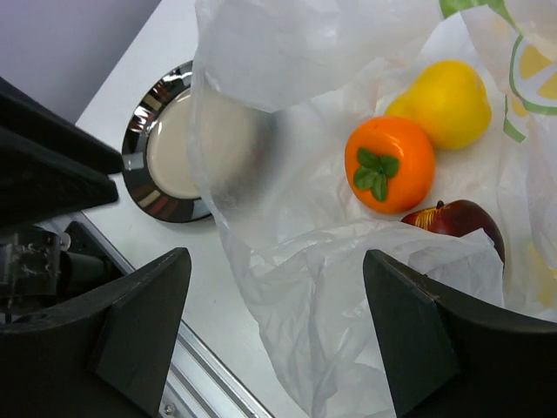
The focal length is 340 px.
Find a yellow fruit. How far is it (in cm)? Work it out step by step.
Pixel: (446, 100)
Opposite edges: (416, 78), (477, 138)
Span in pixels = √((477 − 416)² + (138 − 78)²) = 86 px
Actual span ≈ 7.0 cm
Distance = focal length × actual span ÷ span in pixels = 340 × 7.0 ÷ 86 = 27.7 cm
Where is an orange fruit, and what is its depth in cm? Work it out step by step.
Pixel: (389, 156)
Opposite edges: (389, 116), (389, 213)
Span in pixels = 213 − 116 = 97 px
Actual span ≈ 7.9 cm
Distance = focal length × actual span ÷ span in pixels = 340 × 7.9 ÷ 97 = 27.7 cm
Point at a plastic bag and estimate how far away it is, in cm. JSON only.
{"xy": [270, 150], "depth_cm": 38.2}
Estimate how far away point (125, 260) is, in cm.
43.4
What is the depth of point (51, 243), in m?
0.348
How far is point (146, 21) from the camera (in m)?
0.591
